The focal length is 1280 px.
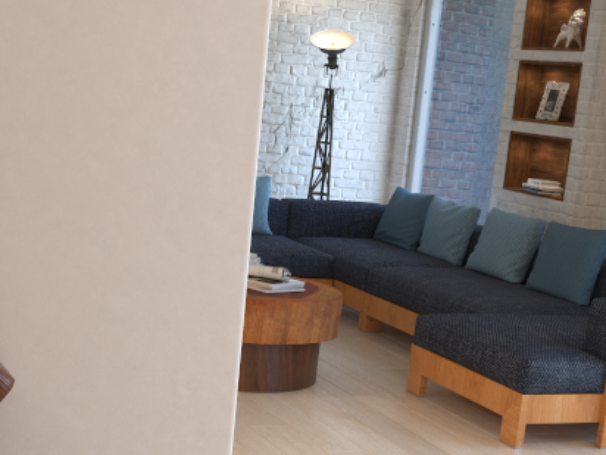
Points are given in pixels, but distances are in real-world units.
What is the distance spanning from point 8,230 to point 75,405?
234mm

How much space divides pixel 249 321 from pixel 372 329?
205cm

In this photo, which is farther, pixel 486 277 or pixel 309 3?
pixel 309 3

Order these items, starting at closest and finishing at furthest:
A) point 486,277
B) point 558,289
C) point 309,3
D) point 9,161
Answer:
point 9,161 < point 558,289 < point 486,277 < point 309,3

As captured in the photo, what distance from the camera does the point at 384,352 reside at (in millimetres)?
7139

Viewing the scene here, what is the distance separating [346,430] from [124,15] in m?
4.00

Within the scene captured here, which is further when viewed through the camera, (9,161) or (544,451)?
(544,451)

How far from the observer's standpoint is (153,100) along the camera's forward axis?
1.58m

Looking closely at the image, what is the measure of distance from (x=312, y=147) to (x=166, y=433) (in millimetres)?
8300

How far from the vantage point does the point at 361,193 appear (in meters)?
10.1

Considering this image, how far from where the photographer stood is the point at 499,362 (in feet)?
17.9

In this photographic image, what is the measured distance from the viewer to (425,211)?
28.1ft

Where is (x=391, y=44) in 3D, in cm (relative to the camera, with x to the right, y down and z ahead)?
(69, -138, 1004)

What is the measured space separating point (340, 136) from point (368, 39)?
758 millimetres

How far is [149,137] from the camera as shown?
158 cm

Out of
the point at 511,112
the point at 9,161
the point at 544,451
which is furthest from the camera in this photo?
the point at 511,112

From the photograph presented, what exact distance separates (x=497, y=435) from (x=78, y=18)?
4.32 meters

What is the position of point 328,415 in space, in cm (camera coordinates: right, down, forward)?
(11, 83, 560)

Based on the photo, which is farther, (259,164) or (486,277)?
(259,164)

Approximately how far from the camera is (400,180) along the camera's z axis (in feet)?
32.8

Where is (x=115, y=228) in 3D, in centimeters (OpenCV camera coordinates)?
(-23, 0, 158)

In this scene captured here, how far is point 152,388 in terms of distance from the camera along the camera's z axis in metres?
1.63

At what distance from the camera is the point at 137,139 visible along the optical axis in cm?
158
